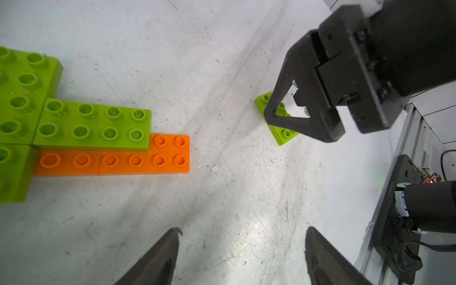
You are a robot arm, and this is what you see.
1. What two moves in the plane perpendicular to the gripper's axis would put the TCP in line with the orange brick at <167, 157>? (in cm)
left 5.3cm, up 2.1cm
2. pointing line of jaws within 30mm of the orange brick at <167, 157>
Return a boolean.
false
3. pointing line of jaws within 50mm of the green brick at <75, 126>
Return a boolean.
false
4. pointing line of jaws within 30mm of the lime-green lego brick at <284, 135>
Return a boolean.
false
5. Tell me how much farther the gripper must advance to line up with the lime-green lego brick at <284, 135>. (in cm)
10.6cm
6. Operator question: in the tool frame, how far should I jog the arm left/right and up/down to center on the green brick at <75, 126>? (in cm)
left 10.4cm, up 5.0cm
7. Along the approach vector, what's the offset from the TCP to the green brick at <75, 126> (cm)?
3.6cm
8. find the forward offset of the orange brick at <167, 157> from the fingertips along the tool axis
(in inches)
1.8in
